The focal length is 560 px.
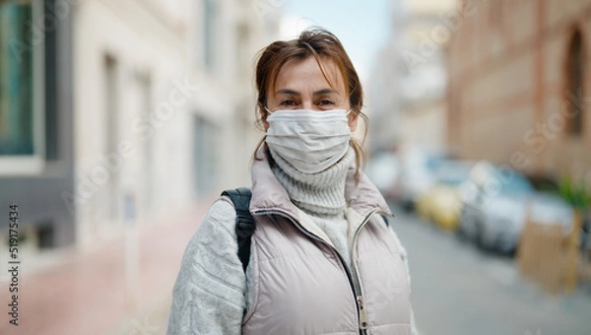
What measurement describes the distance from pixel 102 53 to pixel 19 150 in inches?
141

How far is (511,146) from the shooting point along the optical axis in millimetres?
17406

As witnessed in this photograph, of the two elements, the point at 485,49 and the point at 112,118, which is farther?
the point at 485,49

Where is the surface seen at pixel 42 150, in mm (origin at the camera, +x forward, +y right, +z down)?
(9602, -4357, -297)

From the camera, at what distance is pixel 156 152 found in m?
15.2

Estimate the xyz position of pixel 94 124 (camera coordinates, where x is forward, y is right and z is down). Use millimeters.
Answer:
(10922, -3951, -841)

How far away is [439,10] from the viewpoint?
49.8 meters

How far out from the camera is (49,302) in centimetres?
653

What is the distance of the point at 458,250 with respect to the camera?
11.9 m

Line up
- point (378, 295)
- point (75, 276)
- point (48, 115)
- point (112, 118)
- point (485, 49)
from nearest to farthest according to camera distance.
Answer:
point (378, 295) → point (75, 276) → point (48, 115) → point (112, 118) → point (485, 49)

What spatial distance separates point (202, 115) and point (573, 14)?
16.6 meters

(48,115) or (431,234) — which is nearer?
(48,115)

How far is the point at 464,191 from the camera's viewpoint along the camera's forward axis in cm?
1369

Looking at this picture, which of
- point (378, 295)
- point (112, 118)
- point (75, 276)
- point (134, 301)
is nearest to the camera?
point (378, 295)

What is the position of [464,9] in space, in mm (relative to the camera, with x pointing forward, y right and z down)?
(9445, 2866, -2682)

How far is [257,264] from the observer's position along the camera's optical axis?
154 cm

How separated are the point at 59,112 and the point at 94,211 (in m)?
2.13

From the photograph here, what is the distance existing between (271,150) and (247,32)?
32.5 metres

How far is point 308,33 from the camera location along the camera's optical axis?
69.2 inches

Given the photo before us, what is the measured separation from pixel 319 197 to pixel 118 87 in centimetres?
1184

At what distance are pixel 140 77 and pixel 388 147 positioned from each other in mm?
54907

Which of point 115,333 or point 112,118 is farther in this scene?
point 112,118

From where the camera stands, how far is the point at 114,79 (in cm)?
1258
